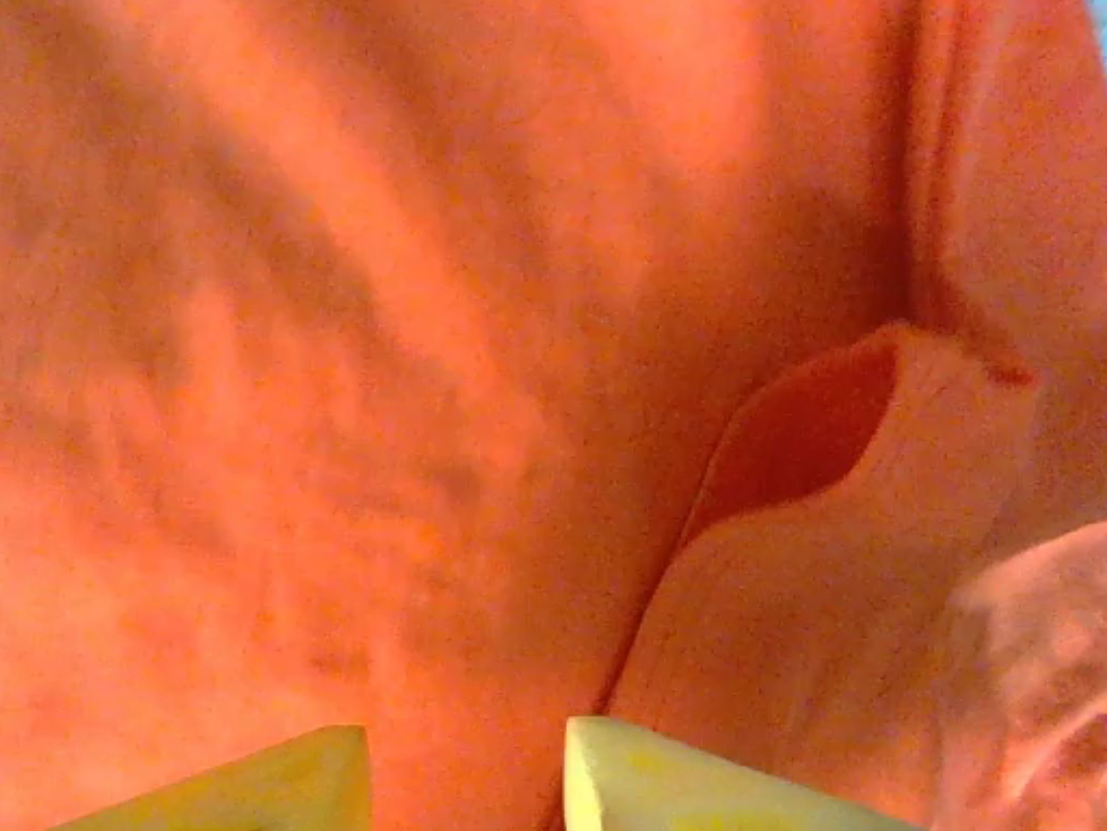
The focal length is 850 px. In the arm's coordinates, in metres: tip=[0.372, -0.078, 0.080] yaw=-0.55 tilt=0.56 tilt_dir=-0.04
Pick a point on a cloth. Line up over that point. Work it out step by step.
Cloth: at (452, 345)
Spot straight below the gripper: (288, 588)
Offset right in the image ≈ 0.032 m
Offset up in the image ≈ 0.041 m
Image right, in the arm's axes = (cos(yaw), sin(yaw)) = (cos(-0.55), sin(-0.55)) = (0.853, -0.523)
Image up, in the arm's axes = (-sin(yaw), cos(yaw)) = (0.523, 0.853)
Move = offset right × image right + offset up × image up = 0.032 × (0.853, -0.523) + 0.041 × (0.523, 0.853) = (0.049, 0.018) m
New position = tip + move = (0.372, -0.078) + (0.049, 0.018) = (0.421, -0.060) m
Distance to move = √(0.049² + 0.018²) = 0.052 m
Lined up before the move (within 0.02 m)? 0.052 ≥ 0.02, so no
